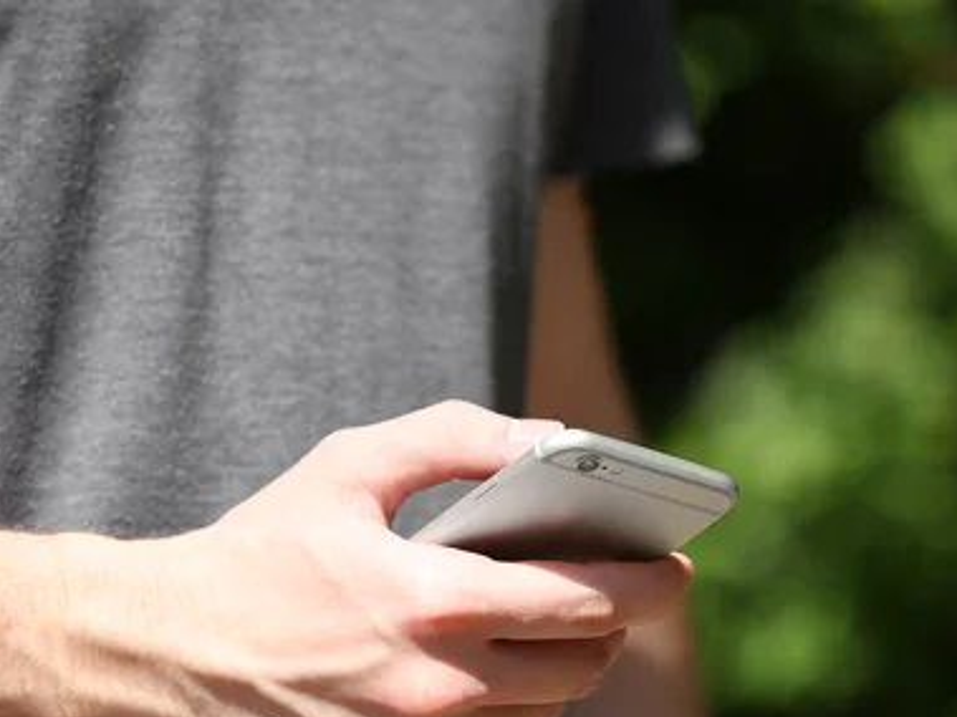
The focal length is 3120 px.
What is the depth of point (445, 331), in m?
1.089
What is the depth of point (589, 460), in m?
0.881
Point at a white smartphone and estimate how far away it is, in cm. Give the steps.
Pixel: (584, 503)
Endpoints: (412, 536), (736, 488)
Size in pixels = √((736 − 412)² + (536 − 488)²) = 328 px
Actual size ≈ 9.5 cm
Depth = focal length × actual size ÷ size in pixels = 3120 × 9.5 ÷ 328 = 90.4 cm
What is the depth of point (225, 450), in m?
1.048
